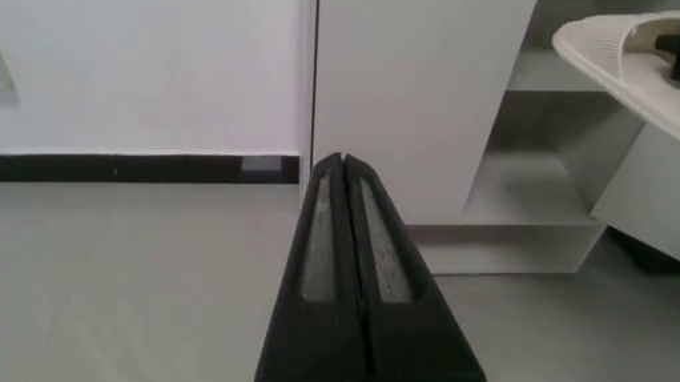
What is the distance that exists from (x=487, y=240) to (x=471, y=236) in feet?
0.113

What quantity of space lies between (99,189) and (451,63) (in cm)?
79.6

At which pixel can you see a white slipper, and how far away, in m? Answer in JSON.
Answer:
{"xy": [635, 49], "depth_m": 0.434}

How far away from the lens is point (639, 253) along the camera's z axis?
98.5cm

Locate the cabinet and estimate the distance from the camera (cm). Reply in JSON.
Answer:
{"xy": [429, 63], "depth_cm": 58.1}

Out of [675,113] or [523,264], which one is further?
[523,264]

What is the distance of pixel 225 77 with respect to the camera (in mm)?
853

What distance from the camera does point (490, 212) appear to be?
81.6 centimetres

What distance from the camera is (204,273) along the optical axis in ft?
2.698

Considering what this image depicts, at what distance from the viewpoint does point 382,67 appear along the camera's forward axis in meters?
0.576

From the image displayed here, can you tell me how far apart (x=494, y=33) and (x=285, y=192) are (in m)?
0.575

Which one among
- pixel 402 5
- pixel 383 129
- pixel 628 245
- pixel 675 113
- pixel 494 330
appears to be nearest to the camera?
pixel 675 113

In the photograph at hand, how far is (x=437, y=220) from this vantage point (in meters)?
0.782

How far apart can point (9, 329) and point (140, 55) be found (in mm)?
542

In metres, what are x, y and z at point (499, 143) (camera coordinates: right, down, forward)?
(0.335, -0.102, 0.950)

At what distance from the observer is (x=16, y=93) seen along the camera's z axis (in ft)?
2.672

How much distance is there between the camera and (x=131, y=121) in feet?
2.907

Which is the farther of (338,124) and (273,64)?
(273,64)

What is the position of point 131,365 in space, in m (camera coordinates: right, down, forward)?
(-0.343, 0.286, 0.682)
